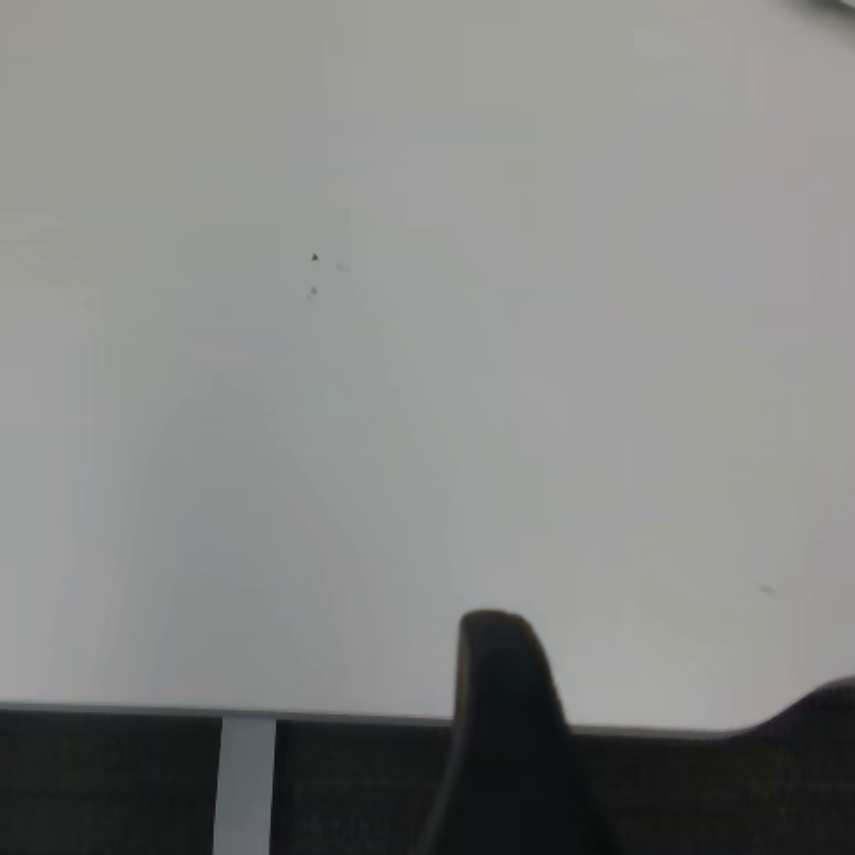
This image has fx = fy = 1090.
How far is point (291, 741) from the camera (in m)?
1.359
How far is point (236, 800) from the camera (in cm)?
133.4
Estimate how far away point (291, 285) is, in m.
0.559
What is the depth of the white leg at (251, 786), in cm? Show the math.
Actual span ≈ 6.8 cm
Opposite edges: (218, 785), (273, 788)
Span in pixels = √((273 − 218)² + (788 − 785)²) = 55 px
Distance from the camera = focal length × actual span ÷ span in pixels = 1090 × 6.8 ÷ 55 = 134.8 cm
